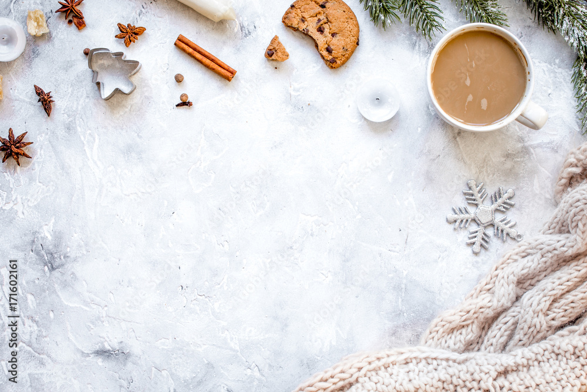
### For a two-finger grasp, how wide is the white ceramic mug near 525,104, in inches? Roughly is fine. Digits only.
3

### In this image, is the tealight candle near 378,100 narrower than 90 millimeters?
yes

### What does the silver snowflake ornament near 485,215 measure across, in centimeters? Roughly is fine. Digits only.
7

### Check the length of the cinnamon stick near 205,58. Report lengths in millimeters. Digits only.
61

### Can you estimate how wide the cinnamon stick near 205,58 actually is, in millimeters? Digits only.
11

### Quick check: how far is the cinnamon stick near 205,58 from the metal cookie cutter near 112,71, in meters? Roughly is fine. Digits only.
0.08

